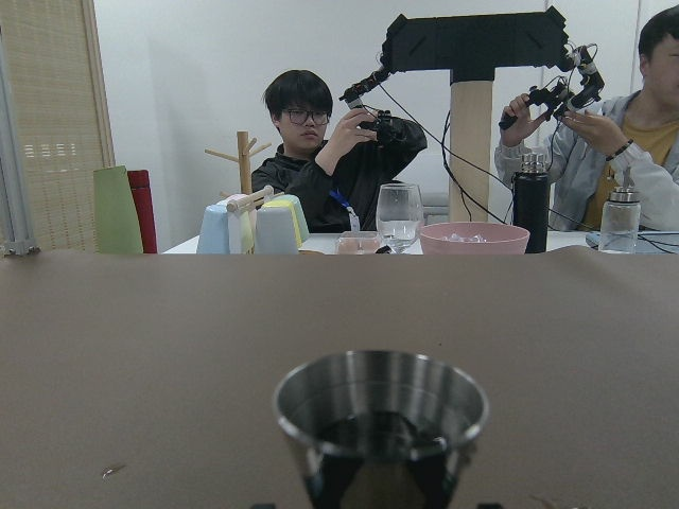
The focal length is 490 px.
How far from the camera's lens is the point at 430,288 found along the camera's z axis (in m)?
0.558

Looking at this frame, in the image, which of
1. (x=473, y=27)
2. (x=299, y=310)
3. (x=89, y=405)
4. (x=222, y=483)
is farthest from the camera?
(x=473, y=27)

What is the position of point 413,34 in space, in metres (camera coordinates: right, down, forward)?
(0.178, -0.543, 1.202)

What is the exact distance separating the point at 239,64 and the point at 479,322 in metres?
2.378

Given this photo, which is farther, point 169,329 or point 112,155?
point 112,155

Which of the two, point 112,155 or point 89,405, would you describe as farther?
point 112,155

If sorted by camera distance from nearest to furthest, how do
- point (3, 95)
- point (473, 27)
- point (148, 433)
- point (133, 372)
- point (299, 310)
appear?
1. point (148, 433)
2. point (133, 372)
3. point (299, 310)
4. point (3, 95)
5. point (473, 27)

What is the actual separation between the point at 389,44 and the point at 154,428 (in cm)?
114.3

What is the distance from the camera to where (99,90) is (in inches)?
70.10

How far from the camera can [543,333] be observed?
16.92 inches

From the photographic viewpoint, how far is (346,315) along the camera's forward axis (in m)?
0.488

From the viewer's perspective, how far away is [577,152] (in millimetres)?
1536

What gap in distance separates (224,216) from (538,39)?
88.0cm

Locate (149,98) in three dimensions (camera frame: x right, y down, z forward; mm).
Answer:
(-991, -827, 2560)

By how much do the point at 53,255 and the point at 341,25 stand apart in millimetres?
2053

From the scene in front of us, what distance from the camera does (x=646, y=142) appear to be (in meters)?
1.407

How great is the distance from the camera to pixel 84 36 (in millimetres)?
1717

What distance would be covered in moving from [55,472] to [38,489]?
1.4cm

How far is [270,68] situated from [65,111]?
112.1 cm

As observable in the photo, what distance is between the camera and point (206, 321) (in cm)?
48.0

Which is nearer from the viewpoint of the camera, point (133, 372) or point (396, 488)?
point (396, 488)

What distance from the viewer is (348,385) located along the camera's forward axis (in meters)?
0.193

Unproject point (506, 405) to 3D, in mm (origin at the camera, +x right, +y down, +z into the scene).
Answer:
(108, 96, 320)
